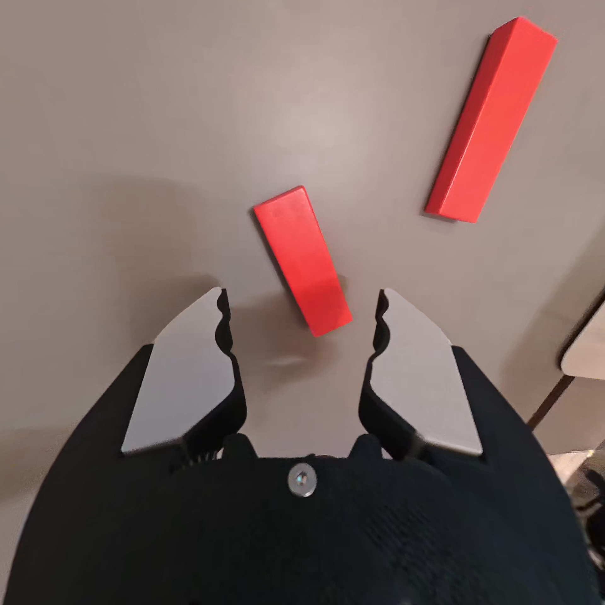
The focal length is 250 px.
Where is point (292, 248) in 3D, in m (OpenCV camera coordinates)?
(-0.006, -0.031, 0.144)

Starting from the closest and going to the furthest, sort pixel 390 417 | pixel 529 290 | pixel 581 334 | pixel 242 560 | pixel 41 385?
1. pixel 242 560
2. pixel 390 417
3. pixel 41 385
4. pixel 529 290
5. pixel 581 334

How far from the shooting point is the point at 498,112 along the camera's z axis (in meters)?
0.135

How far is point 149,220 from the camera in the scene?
0.449 ft

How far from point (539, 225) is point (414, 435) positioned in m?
0.215

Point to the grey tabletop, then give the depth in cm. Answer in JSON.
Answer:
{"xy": [164, 131], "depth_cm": 12.3}

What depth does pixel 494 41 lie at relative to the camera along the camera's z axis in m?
0.128

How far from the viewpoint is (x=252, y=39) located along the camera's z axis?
116 millimetres

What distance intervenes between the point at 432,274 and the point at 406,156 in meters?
0.083

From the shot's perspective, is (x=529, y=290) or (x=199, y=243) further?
(x=529, y=290)

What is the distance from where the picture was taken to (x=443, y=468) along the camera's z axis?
0.181 ft

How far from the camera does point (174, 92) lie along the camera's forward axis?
0.118 m

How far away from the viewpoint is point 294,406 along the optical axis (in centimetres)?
21.4

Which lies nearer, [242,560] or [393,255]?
[242,560]

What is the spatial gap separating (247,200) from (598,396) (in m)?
0.458

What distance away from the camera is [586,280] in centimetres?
22.2

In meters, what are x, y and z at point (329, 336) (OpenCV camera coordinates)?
(0.021, 0.026, 0.192)

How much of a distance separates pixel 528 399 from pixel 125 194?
40.5 cm
